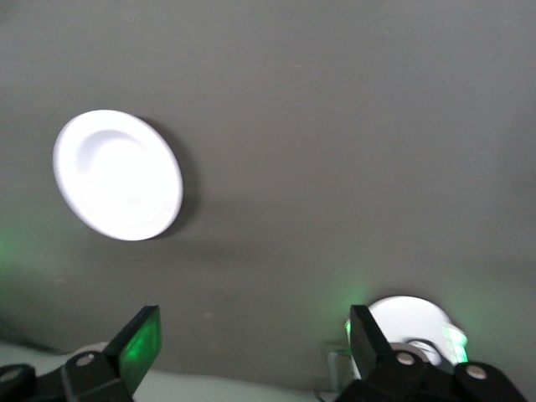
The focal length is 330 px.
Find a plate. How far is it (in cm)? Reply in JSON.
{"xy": [115, 169], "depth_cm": 54.6}
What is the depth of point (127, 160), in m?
0.535
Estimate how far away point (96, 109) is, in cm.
52.3
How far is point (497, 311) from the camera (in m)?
0.517
